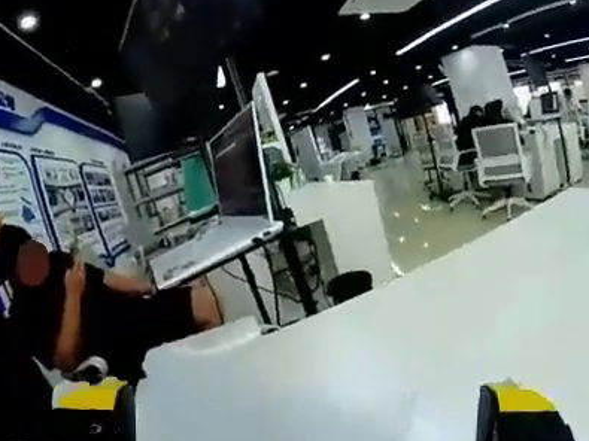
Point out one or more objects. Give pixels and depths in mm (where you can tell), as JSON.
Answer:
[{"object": "white table", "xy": [542, 289], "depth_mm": 335}, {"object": "stand", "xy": [255, 285]}, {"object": "blue wall board", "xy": [51, 167], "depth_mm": 2201}]

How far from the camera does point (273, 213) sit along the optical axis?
59.9 centimetres

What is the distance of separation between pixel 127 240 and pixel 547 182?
497.9 cm

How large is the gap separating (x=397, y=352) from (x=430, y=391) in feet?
0.274

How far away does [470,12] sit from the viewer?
3.160m

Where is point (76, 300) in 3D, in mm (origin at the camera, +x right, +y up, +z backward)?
(-799, -271, -920)

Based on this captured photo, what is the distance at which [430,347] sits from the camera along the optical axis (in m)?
0.333

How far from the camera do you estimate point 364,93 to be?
4762 millimetres

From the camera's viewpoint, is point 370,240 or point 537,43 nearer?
point 370,240

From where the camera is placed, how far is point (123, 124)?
1274 millimetres

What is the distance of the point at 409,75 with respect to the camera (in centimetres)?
474.8

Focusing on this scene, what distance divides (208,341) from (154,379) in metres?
0.119

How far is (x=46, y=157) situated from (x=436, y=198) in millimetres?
4661

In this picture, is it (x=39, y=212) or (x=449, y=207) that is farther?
(x=449, y=207)

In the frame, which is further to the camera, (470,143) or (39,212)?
(470,143)

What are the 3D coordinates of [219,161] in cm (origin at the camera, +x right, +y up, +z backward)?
(-19.6, 15.7, -80.4)

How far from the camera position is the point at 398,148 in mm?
4807

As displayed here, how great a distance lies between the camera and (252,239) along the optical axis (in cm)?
56.2
